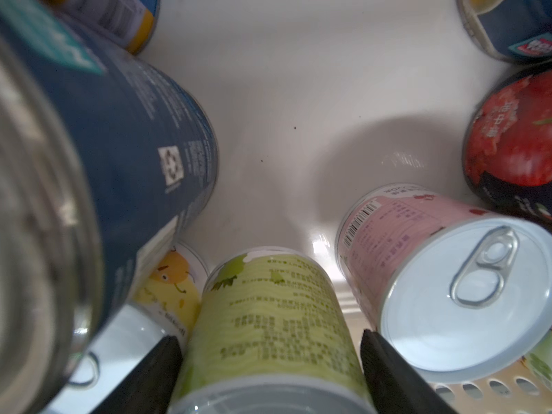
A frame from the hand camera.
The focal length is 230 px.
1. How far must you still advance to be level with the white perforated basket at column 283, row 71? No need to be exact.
0.07 m.
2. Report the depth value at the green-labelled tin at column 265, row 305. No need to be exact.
0.08 m.
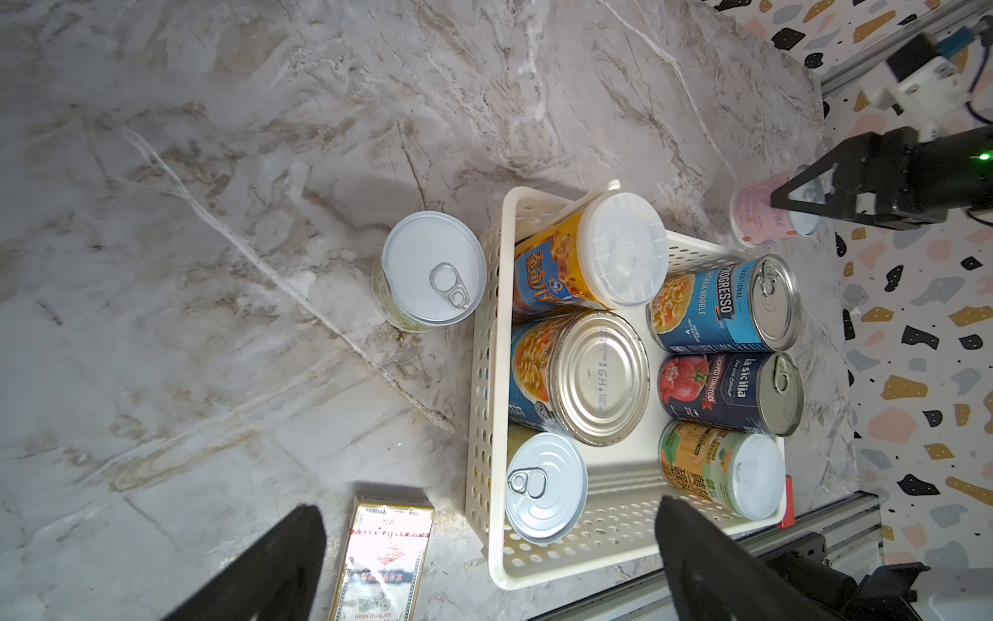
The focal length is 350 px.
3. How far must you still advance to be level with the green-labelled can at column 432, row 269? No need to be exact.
0.17 m.
